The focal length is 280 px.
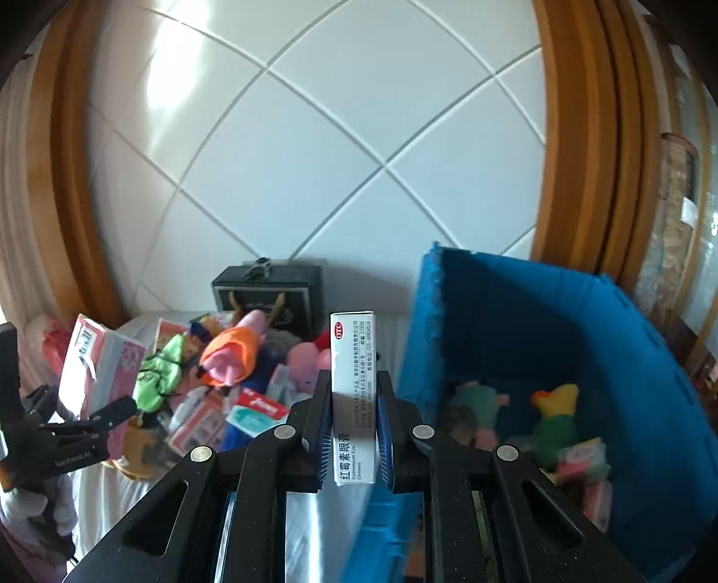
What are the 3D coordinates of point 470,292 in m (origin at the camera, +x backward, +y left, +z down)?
(-0.519, -0.233, -0.028)

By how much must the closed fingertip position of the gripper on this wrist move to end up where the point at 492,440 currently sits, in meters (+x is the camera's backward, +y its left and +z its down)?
(-0.254, -0.230, 0.188)

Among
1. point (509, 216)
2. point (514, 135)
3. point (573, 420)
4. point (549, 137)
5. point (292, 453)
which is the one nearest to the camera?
point (292, 453)

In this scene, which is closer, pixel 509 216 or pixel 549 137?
pixel 549 137

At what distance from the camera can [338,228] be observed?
2.354 ft

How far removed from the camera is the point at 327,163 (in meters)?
0.629

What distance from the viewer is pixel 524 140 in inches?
21.76

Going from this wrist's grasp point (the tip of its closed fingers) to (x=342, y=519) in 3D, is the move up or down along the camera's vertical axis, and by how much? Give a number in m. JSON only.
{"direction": "down", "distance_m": 0.297}

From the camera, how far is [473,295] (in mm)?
519

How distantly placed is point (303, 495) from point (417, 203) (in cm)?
70.1

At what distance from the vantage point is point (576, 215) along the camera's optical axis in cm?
54.3

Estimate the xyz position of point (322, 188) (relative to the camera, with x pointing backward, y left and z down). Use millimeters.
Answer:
(-663, 81, -303)

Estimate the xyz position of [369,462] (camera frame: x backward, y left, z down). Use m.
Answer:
(-0.098, -0.006, 0.063)

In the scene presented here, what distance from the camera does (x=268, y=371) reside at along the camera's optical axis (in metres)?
0.507

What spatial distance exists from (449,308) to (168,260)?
860 millimetres

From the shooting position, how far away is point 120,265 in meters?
0.770

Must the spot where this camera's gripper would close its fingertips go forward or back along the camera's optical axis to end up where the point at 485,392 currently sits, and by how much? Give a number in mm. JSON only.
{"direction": "forward", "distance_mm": 331}

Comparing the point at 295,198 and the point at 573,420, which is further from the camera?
the point at 295,198

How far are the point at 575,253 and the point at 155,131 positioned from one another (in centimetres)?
127.7

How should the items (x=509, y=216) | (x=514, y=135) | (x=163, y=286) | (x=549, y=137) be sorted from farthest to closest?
(x=163, y=286)
(x=509, y=216)
(x=514, y=135)
(x=549, y=137)

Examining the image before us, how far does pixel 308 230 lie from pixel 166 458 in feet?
2.151

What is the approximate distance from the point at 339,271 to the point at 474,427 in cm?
54.4

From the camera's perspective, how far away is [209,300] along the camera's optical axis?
0.841m

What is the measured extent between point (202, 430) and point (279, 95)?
2.523 ft

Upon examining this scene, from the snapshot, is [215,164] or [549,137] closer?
[549,137]

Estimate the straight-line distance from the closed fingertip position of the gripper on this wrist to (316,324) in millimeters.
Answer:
592

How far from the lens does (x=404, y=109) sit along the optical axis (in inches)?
21.60
